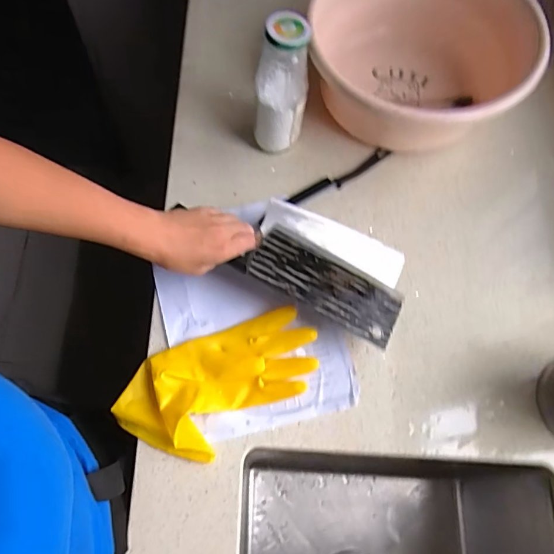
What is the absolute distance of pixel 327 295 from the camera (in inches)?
20.97

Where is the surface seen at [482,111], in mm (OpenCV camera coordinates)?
(242, -192, 600)

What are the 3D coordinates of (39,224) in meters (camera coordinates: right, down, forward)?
(-0.216, -0.044, 0.395)

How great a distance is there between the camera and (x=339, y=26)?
731 mm

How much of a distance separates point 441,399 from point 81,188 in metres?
0.459

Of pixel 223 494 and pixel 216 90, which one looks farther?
pixel 216 90

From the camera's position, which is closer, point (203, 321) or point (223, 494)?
point (223, 494)

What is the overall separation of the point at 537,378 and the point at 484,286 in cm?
13.0

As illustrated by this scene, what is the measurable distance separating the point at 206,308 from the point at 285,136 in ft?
0.835

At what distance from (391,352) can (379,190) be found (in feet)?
0.754

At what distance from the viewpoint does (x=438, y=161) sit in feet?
2.203

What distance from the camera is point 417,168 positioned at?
0.667 meters

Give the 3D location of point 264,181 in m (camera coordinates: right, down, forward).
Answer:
(-0.021, -0.126, 0.650)

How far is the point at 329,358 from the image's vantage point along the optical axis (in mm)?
545

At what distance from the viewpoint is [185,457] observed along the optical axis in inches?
18.82

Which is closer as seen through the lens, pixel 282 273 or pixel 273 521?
pixel 282 273

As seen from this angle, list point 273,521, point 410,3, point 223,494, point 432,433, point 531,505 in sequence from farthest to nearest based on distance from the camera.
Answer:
1. point 410,3
2. point 273,521
3. point 531,505
4. point 432,433
5. point 223,494

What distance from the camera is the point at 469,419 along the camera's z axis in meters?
0.534

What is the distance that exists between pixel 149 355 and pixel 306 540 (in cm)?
38.2

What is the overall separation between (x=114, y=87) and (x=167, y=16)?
237 millimetres

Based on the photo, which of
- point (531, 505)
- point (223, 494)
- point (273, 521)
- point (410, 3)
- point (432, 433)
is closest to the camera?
point (223, 494)

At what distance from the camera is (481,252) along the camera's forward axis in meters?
0.638

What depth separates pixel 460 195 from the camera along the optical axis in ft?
2.172
